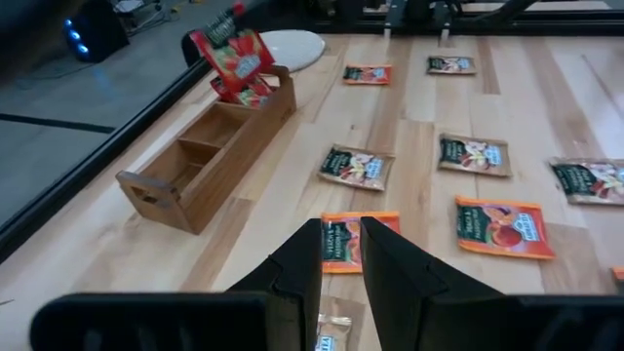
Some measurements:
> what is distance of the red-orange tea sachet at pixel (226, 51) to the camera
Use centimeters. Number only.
35.5
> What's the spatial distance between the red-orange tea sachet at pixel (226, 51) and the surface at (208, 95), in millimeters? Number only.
185
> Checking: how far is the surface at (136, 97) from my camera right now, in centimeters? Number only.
234.9
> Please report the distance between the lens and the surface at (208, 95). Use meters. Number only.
0.523
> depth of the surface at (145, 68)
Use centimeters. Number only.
270.1
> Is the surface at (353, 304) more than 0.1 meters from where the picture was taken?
yes
